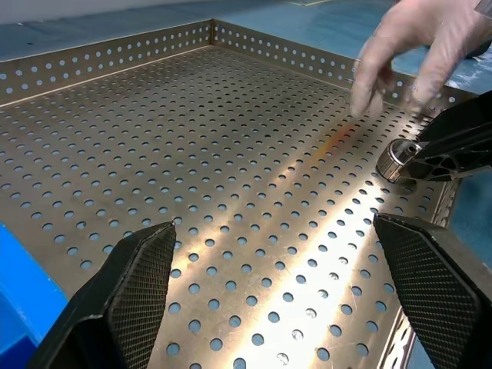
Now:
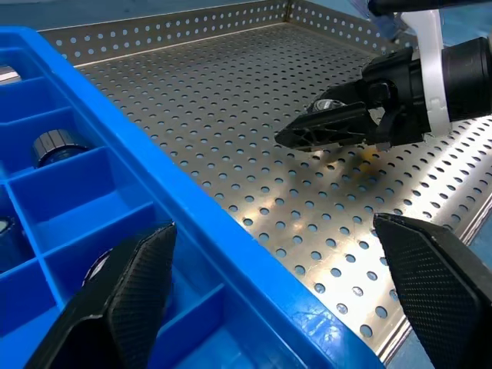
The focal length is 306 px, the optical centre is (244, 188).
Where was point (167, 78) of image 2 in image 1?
[77, 121]
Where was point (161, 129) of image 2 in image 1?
[68, 189]
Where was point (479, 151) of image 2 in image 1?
hidden
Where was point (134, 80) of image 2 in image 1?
[35, 128]
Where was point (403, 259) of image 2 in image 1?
on the gripper
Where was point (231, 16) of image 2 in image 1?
[150, 44]
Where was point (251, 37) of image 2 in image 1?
[175, 64]
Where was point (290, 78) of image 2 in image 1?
[219, 107]
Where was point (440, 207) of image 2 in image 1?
hidden
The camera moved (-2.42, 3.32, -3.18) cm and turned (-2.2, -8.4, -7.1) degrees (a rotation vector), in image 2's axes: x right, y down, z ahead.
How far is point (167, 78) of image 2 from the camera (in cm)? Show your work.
In image 1: (77, 121)
Lens distortion: small
Corrected for the turn = (77, 121) rotated by (2.2, 8.4, 7.1) degrees = (139, 97)
Disparity in x = 139 − 167 = -28 px
Pixels from centre = 139 − 244 = -105 px
Depth = (focal length × move right − pixels from centre × move ahead) / disparity = (306 × (-2.42) − (-105) × (-3.18)) / (-28) = (-740.52 − 333.9) / (-28) = -1074.42 / (-28) = 38.4 cm
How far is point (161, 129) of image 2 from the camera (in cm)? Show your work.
In image 1: (68, 189)
Lens distortion: small
Corrected for the turn = (68, 189) rotated by (2.2, 8.4, 7.1) degrees = (125, 160)
Disparity in x = 125 − 161 = -36 px
Pixels from centre = 125 − 244 = -119 px
Depth = (focal length × move right − pixels from centre × move ahead) / disparity = (306 × (-2.42) − (-119) × (-3.18)) / (-36) = (-740.52 − 378.42) / (-36) = -1118.94 / (-36) = 31.1 cm
